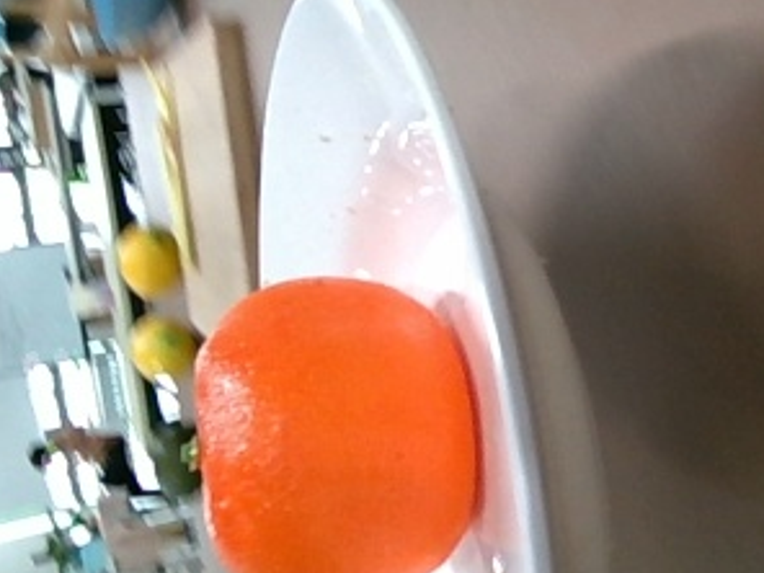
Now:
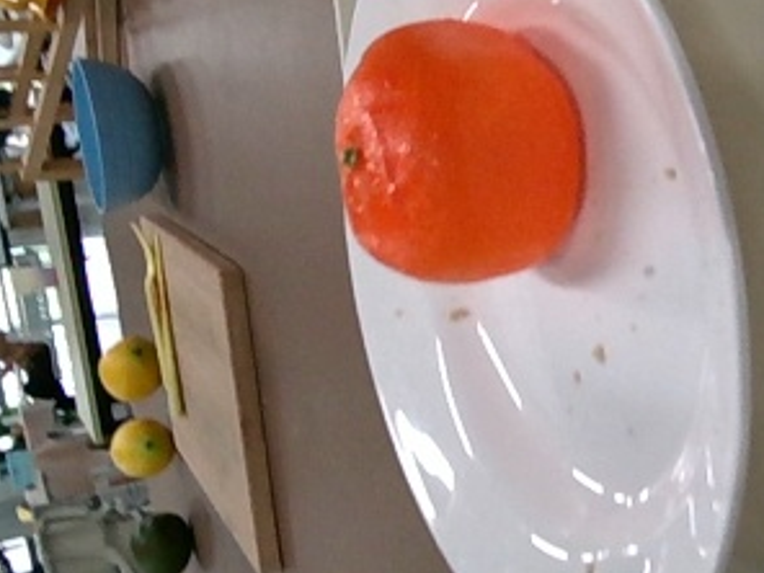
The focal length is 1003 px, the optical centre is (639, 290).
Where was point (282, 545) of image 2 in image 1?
hidden
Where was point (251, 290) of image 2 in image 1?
[245, 25]
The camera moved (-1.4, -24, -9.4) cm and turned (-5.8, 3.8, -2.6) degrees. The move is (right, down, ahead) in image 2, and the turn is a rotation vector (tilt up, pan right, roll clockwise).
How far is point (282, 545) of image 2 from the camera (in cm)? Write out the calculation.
In image 1: hidden, so can't triangulate
Depth: about 74.1 cm
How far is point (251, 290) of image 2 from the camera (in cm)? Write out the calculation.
In image 1: (245, 25)
Lens distortion: small
Without the rotation = (245, 25) rotated by (5.8, -3.8, 2.6) degrees = (167, -117)
Shift in y = -117 - 290 = -407 px
Pixels from centre = -117 - 290 = -407 px
Depth = (focal length * move down - pixels from centre * move ahead) / shift = (1003 * (-24) - (-407) * (-9.4)) / (-407) = (-24072 - 3825.8) / (-407) = -27897.8 / (-407) = 68.5 cm
